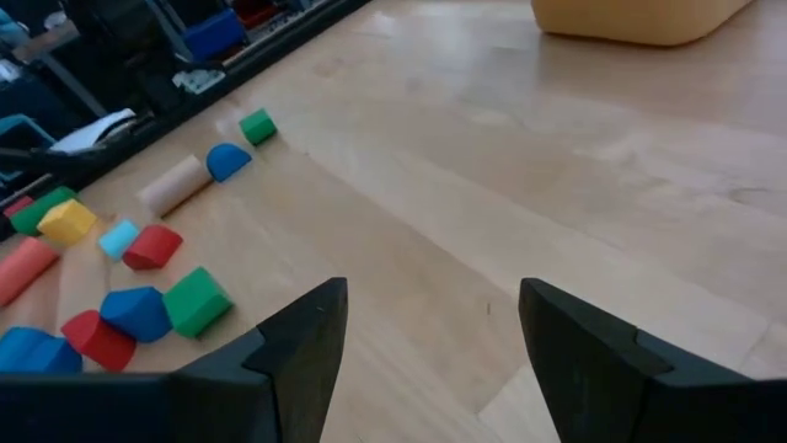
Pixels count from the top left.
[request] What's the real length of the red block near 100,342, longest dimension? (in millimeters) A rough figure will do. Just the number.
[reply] 42
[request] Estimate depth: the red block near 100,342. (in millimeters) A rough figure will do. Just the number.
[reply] 231
